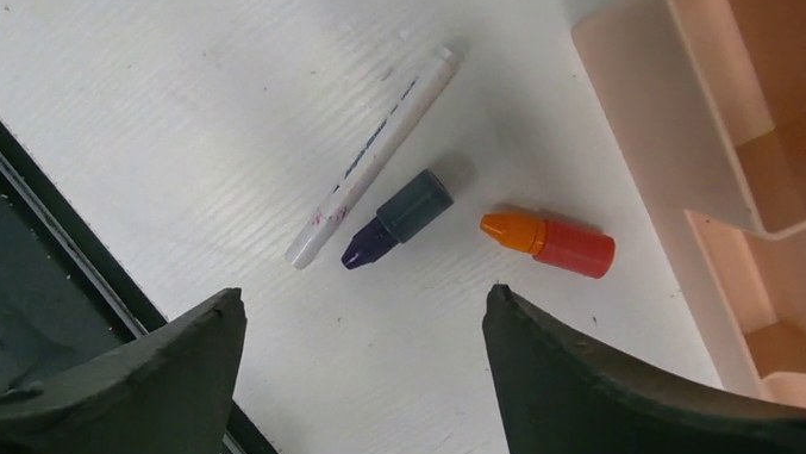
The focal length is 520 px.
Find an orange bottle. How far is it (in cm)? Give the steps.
Pixel: (569, 247)
Opposite edges: (482, 220), (612, 260)
Apparent size = sqrt((612 - 482)**2 + (260 - 220)**2) = 136 px
Physical size ~ 5.9 cm
Distance from the camera = focal length * physical size / apparent size = 520 * 5.9 / 136 = 22.6 cm
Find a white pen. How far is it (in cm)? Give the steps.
Pixel: (439, 68)
Opposite edges: (294, 265), (452, 51)
Apparent size = sqrt((452 - 294)**2 + (265 - 51)**2) = 266 px
Physical size ~ 12.2 cm
Distance from the camera = focal length * physical size / apparent size = 520 * 12.2 / 266 = 23.8 cm
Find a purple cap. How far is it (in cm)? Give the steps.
Pixel: (373, 241)
Opposite edges: (345, 266), (386, 230)
Apparent size = sqrt((386 - 345)**2 + (266 - 230)**2) = 55 px
Physical size ~ 2.6 cm
Distance from the camera = focal length * physical size / apparent size = 520 * 2.6 / 55 = 24.6 cm
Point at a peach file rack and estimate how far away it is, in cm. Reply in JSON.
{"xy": [726, 58], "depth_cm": 21.9}
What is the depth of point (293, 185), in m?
0.249
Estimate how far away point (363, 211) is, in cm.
24.9
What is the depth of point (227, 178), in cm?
25.1
